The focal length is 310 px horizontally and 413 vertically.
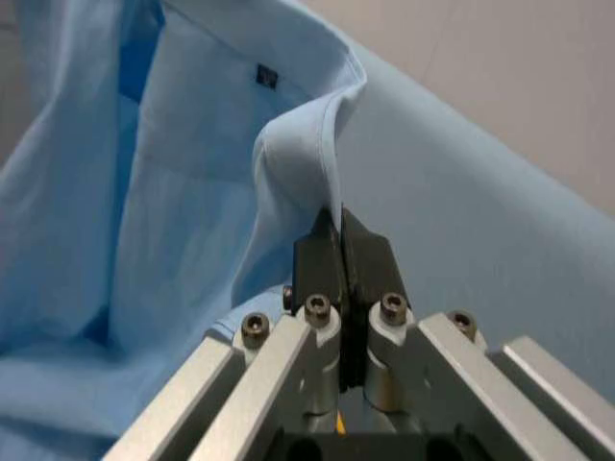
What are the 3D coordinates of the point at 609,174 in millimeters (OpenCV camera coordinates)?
(472, -66, 476)

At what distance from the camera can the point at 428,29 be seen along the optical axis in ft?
2.098

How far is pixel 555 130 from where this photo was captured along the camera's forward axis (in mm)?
515

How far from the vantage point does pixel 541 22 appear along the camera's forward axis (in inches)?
20.24

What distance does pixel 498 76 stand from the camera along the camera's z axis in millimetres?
563

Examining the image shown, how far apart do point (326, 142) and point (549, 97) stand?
0.581m

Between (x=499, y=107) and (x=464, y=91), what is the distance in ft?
0.220

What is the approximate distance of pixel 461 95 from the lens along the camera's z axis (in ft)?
1.996

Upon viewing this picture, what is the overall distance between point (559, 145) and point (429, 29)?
0.294 meters

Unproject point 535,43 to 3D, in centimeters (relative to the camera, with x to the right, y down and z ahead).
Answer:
(39.2, -23.8, 52.2)

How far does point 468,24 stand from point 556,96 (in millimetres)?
184

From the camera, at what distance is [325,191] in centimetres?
12.8

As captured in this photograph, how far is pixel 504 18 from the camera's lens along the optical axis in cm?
54.8

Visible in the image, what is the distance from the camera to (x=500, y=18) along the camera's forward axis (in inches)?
21.74

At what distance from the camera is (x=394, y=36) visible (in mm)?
690

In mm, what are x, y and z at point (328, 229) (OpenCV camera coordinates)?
(9, -1, 123)
